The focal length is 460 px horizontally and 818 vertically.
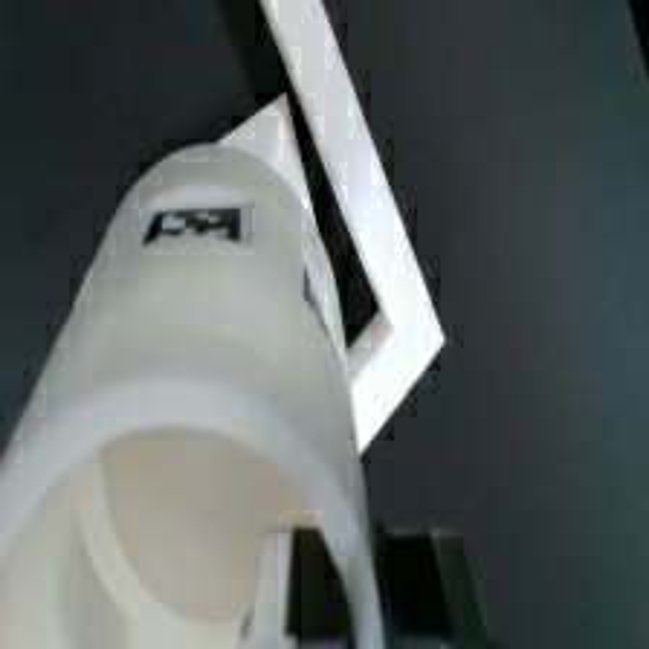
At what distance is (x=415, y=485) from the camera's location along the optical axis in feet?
0.893

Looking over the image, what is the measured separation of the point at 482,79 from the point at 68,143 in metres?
0.216

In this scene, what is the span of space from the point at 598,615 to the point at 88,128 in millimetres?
344

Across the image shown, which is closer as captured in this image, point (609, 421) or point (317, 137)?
point (317, 137)

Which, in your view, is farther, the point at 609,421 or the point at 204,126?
the point at 609,421

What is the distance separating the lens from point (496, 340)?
269 mm

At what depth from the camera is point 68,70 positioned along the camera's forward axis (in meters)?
0.224

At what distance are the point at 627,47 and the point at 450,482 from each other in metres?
0.173

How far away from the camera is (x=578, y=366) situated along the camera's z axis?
27.8 cm

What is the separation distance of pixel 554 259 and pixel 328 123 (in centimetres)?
14.7

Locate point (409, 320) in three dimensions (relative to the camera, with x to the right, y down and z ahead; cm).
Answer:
(4.1, 0.0, 23.0)

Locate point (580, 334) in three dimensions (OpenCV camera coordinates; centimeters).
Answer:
(15.1, 0.5, 27.6)

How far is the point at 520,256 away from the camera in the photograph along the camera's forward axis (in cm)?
26.5

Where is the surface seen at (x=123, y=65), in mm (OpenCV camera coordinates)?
(-102, -71, 227)

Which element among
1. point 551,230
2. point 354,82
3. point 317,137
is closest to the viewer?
point 317,137

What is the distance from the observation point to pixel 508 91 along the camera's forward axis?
0.834ft

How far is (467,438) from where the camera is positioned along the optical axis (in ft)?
0.897

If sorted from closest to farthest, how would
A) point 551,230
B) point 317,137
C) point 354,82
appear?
1. point 317,137
2. point 354,82
3. point 551,230

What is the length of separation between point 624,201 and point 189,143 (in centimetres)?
24.8

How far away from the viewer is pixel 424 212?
25.5cm

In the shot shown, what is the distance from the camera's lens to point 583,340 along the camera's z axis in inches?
10.88

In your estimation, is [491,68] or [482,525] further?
[482,525]

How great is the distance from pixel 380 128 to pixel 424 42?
0.034m
